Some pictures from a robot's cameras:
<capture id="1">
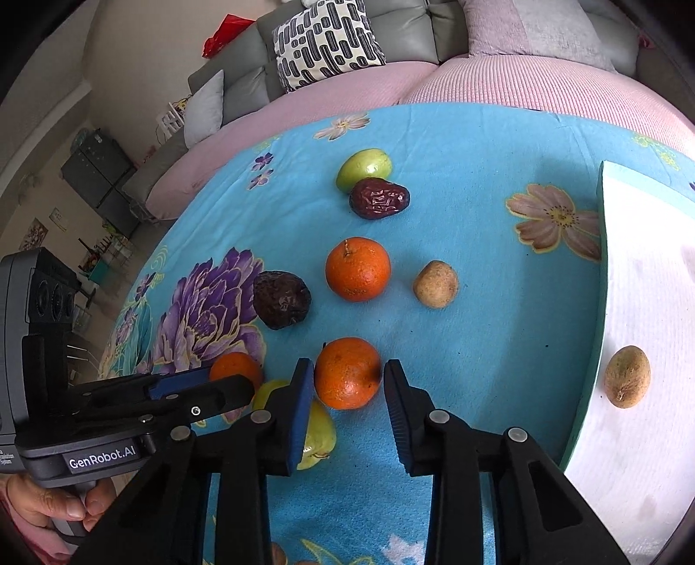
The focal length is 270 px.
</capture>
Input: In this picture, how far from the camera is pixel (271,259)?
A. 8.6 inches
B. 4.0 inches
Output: A. 8.6 inches
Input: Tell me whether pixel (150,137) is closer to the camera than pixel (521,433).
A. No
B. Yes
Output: A. No
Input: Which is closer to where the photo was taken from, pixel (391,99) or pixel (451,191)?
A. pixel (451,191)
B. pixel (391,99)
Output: A. pixel (451,191)
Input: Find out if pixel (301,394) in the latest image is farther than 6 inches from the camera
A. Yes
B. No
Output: B. No
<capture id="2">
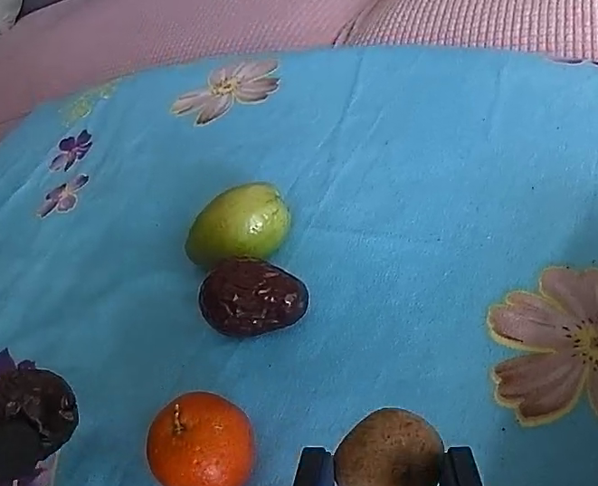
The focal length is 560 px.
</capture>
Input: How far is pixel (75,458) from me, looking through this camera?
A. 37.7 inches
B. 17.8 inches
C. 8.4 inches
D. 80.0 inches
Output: C. 8.4 inches
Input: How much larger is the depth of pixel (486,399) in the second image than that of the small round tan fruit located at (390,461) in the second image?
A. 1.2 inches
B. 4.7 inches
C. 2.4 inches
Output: C. 2.4 inches
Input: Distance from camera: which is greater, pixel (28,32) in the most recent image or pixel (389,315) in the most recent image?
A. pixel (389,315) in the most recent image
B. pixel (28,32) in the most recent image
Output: B. pixel (28,32) in the most recent image
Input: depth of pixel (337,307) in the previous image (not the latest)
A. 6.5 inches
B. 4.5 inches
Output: A. 6.5 inches
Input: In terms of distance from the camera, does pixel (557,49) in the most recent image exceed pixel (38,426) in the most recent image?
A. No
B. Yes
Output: B. Yes
